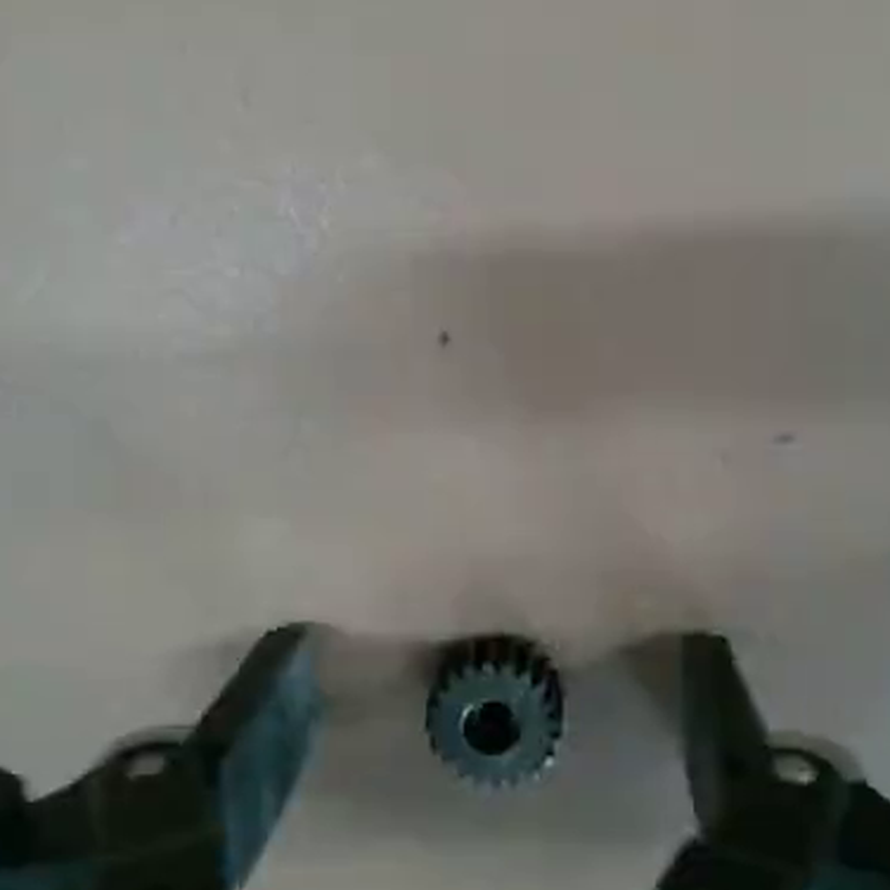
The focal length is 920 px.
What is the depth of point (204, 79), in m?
0.148
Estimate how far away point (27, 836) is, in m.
0.100
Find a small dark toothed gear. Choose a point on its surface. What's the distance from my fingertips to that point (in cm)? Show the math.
Where the fingertips would meet: at (497, 668), depth ≈ 15.6 cm
Small dark toothed gear: at (498, 689), depth ≈ 14.4 cm
Forward = object depth - fingertip depth = 14.4 - 15.6 = -1.2 cm
Right of the fingertips ≈ 0.1 cm
Down from the fingertips ≈ -0.1 cm
Distance = √(forward² + right² + down²) = √((-1.2)² + 0.1² + (-0.1)²) = 1.2 cm
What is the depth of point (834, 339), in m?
0.148
